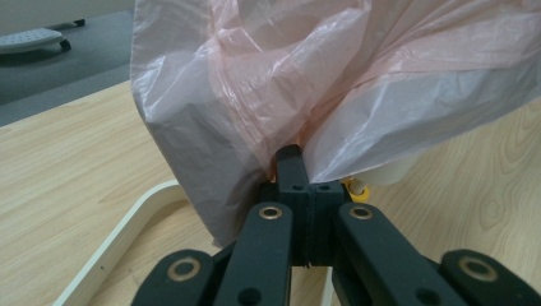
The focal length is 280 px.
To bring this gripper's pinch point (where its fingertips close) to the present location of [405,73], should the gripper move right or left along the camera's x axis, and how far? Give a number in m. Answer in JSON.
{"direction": "right", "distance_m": 0.037}

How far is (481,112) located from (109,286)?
0.262m

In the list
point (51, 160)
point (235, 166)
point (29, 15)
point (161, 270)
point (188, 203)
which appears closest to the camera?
point (161, 270)

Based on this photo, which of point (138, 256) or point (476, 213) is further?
point (476, 213)

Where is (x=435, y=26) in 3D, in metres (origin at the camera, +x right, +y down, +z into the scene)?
(0.059, -0.046, 0.099)

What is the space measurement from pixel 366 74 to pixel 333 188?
0.157 feet

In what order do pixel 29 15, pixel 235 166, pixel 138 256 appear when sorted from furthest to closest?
pixel 29 15
pixel 138 256
pixel 235 166

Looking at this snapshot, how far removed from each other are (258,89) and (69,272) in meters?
0.231

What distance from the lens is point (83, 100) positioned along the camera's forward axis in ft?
1.225

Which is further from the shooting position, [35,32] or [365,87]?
[35,32]

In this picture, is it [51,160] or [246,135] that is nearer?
[246,135]

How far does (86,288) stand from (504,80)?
263 millimetres

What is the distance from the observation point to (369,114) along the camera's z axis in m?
0.094

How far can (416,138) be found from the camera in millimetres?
95

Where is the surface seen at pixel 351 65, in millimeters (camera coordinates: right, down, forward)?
(32, -35, 111)

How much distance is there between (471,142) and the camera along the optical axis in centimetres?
36.3

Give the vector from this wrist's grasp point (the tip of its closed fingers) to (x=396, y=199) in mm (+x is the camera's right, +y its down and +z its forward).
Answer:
(121, 42, 176)

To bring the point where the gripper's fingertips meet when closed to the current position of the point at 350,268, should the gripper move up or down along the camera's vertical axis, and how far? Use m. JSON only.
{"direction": "down", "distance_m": 0.022}

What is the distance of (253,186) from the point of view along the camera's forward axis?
10.3 centimetres

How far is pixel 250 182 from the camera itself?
0.101 metres

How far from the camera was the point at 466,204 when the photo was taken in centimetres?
29.0

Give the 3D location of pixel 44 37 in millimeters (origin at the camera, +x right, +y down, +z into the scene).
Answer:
(-1240, -629, 1497)

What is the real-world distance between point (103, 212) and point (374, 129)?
263mm

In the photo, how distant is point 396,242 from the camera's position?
6.1 cm

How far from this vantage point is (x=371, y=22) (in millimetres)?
105

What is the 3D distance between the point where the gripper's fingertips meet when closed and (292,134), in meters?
0.015

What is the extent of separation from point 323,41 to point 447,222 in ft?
0.829
